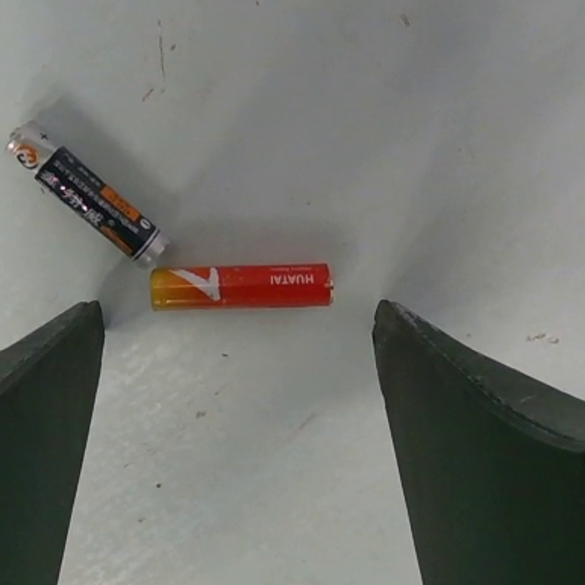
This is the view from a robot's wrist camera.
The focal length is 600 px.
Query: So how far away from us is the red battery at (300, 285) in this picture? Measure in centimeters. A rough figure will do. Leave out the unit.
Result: 14
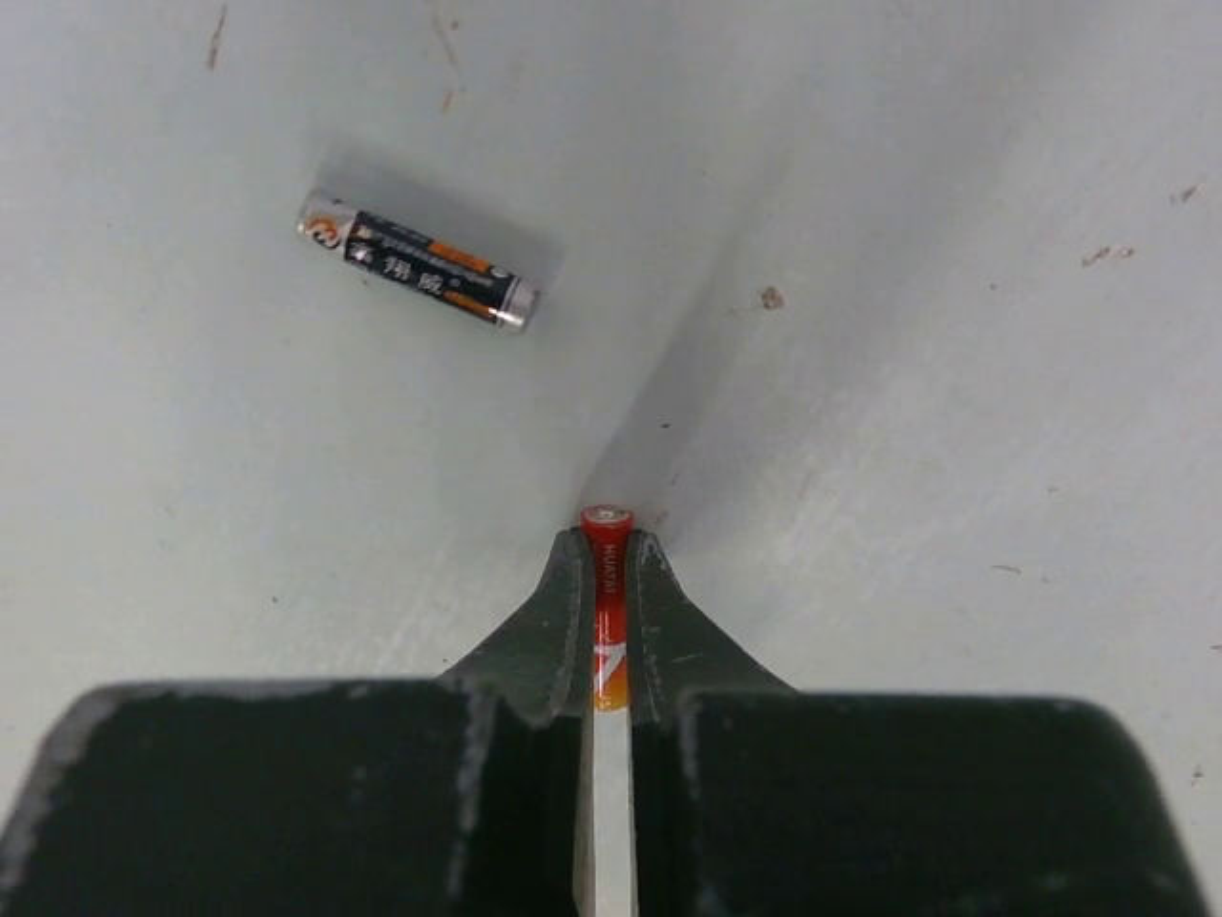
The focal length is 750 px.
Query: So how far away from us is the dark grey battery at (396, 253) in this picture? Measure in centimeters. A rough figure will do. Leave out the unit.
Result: 13
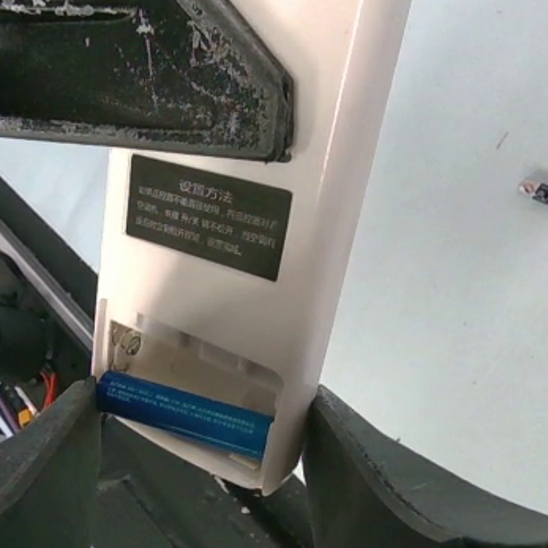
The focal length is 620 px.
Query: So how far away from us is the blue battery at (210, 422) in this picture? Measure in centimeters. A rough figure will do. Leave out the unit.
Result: 13
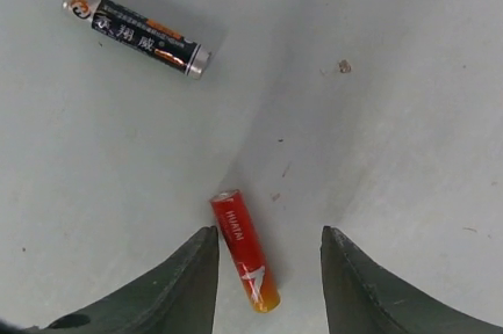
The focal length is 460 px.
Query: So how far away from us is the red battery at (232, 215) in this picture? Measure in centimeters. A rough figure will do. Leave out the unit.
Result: 15
